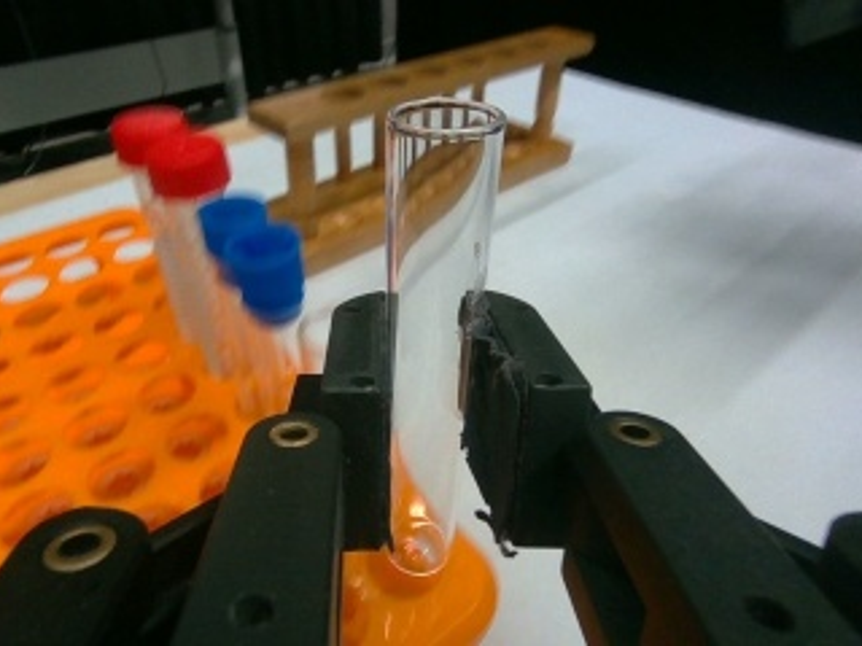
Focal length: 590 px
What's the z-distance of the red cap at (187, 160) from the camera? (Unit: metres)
Around 0.144 m

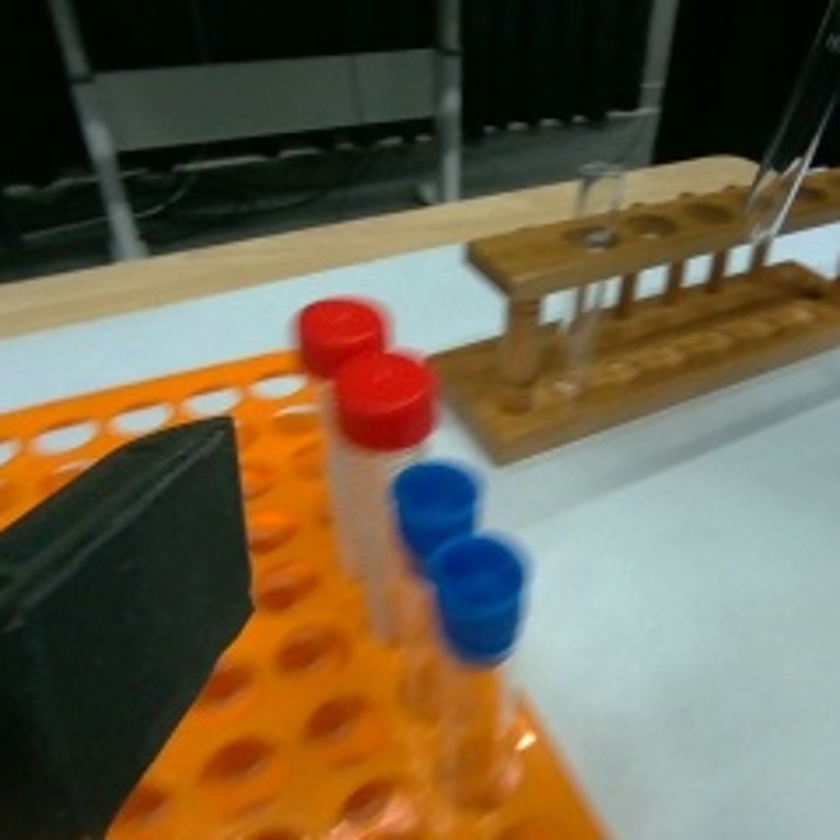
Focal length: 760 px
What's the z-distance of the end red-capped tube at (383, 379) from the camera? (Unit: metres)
Around 0.148 m

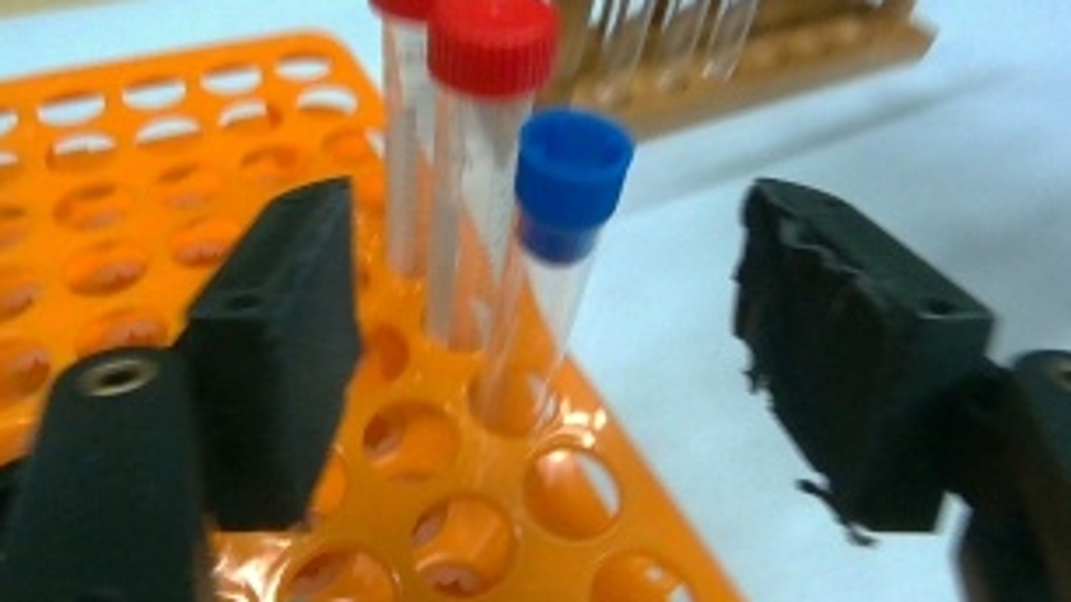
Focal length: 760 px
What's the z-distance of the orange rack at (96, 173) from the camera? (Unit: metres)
Around 0.194 m

